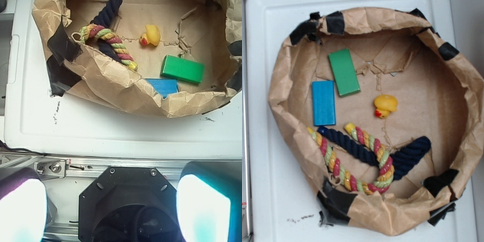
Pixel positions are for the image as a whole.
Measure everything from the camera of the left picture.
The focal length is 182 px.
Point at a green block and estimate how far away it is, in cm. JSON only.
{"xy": [183, 69], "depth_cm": 27.2}
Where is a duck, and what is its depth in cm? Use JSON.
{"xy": [149, 34], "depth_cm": 27.3}
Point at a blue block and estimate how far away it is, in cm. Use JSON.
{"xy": [163, 85], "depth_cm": 27.5}
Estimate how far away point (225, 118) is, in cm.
28.3
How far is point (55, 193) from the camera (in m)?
0.283
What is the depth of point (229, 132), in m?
0.281
